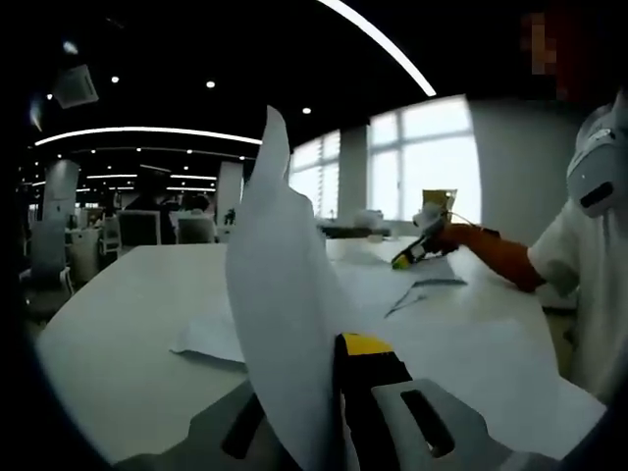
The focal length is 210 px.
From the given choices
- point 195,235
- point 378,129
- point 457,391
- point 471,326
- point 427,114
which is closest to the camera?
point 457,391

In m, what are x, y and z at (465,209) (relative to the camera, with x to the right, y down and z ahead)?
(1.599, -0.320, 2.122)

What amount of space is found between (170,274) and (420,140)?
9.959ft

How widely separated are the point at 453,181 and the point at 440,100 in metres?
1.23

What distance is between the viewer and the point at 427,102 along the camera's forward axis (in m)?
2.33

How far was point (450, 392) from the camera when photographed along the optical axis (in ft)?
0.33

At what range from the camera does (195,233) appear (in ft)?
6.55

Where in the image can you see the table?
(118, 363)

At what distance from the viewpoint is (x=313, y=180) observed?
13.920 ft

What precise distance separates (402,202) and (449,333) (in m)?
2.79

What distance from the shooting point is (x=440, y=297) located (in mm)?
302

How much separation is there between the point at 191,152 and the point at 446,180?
5.63m

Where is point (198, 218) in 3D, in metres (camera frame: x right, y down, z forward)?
(-1.523, -0.200, 1.979)

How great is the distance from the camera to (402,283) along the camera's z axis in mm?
392

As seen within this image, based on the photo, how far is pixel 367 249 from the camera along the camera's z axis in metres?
0.95

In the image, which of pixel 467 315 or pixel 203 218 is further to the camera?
pixel 203 218

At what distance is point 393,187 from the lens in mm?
2870

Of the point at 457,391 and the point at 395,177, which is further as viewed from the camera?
the point at 395,177
